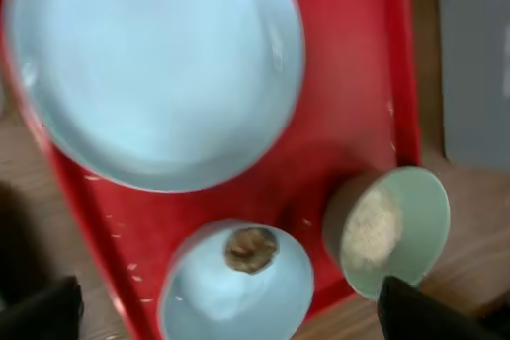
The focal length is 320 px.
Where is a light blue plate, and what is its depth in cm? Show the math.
Position in the image: (158, 79)
Edge pixels: (26, 95), (297, 95)
Apparent size = 297 - 26 = 271 px
True size ≈ 17.7 cm
Distance from the camera = focal length * true size / apparent size = 320 * 17.7 / 271 = 20.9 cm
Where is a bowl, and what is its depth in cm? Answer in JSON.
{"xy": [413, 186], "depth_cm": 29.4}
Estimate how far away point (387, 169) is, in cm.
31.5
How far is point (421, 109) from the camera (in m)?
0.315
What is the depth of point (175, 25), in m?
0.217
